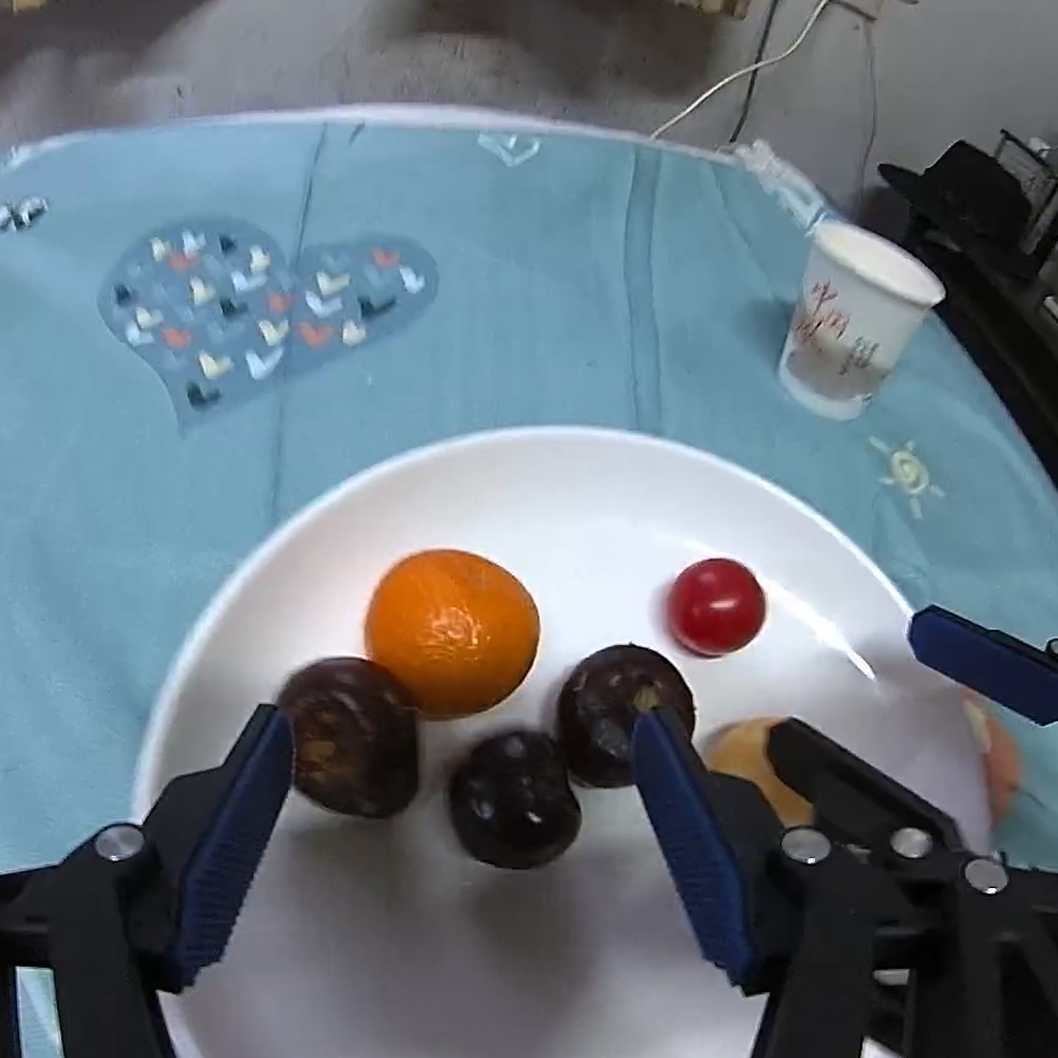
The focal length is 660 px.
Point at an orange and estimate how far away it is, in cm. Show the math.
Position in the image: (451, 620)
Endpoints: (391, 568), (513, 689)
Apparent size = √((513 - 391)² + (689 - 568)²) = 172 px
Actual size ≈ 4.5 cm
Depth = focal length × actual size / apparent size = 660 × 4.5 / 172 = 17.3 cm
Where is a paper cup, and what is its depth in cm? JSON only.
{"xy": [869, 290], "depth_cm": 23.6}
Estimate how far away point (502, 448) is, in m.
0.21
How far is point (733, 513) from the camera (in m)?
0.22
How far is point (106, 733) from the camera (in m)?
0.17
